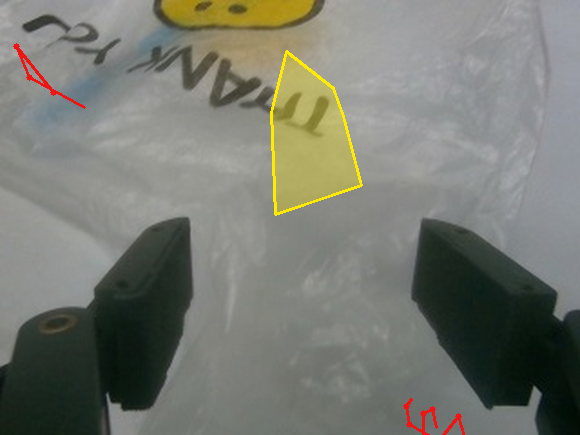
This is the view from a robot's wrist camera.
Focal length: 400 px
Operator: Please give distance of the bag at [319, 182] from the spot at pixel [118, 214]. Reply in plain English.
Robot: A straight line from the bag at [319, 182] to the spot at pixel [118, 214] would be 9.9 cm long.
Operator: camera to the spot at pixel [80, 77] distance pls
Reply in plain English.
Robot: Measured from the camera, the spot at pixel [80, 77] is 24.1 cm away.
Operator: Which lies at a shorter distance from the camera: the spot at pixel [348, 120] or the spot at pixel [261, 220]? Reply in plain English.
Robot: Of the two, the spot at pixel [348, 120] and the spot at pixel [261, 220], the one nearest the camera is the spot at pixel [261, 220].
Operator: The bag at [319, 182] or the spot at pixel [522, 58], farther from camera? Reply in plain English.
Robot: Between the bag at [319, 182] and the spot at pixel [522, 58], the one lying at greater depth is the spot at pixel [522, 58].
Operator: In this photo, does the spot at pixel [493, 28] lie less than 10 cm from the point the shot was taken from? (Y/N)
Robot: N.
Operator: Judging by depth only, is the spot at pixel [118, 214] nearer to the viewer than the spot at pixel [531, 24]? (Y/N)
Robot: Y.
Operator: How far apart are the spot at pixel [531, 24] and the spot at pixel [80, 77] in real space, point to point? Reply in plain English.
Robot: Measured in 3D, the distance from the spot at pixel [531, 24] to the spot at pixel [80, 77] is 29.1 cm.
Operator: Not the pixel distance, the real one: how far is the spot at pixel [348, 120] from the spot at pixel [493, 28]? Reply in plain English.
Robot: From the spot at pixel [348, 120] to the spot at pixel [493, 28] it is 12.9 cm.
